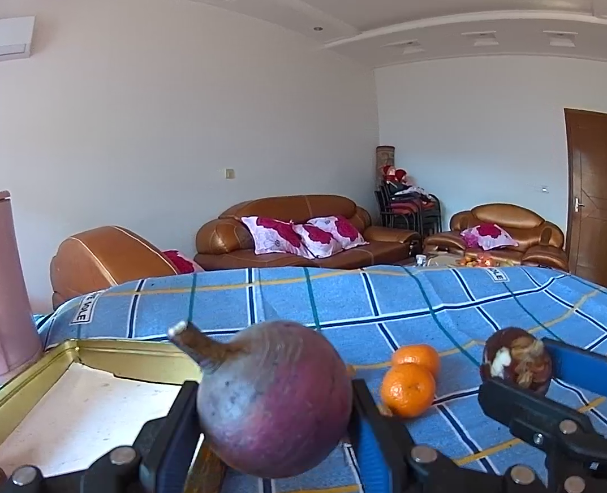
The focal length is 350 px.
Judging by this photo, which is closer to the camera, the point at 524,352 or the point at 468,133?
the point at 524,352

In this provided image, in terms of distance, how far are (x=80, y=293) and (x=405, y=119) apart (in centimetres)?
427.1

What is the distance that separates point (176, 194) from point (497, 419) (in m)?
2.741

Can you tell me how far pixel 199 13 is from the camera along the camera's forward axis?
2.530 m

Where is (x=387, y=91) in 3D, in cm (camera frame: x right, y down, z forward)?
(118.0, -218.6, 439.5)

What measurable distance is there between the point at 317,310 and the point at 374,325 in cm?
7.3

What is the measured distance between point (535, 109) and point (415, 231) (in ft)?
7.272

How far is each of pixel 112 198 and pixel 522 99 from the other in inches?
172.31

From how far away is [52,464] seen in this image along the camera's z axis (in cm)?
16.4

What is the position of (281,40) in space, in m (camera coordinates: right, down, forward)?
(-0.182, -2.233, 3.243)

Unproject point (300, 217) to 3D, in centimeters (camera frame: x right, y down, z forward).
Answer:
(-2.9, -25.9, 313.1)

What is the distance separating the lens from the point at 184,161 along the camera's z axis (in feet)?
8.591

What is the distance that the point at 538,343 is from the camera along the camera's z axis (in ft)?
0.414

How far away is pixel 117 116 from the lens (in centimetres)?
216.4

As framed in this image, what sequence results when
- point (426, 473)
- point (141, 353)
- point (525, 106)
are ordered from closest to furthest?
point (426, 473) → point (141, 353) → point (525, 106)

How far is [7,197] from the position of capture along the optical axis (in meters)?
0.302

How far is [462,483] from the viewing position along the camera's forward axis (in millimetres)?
58

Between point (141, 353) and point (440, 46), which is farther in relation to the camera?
point (440, 46)

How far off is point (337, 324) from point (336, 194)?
3.666m

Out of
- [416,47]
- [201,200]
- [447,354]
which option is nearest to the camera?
[447,354]

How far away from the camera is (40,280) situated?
72.26 inches

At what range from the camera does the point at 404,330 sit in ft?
1.303

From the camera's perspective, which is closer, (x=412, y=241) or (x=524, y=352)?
(x=524, y=352)
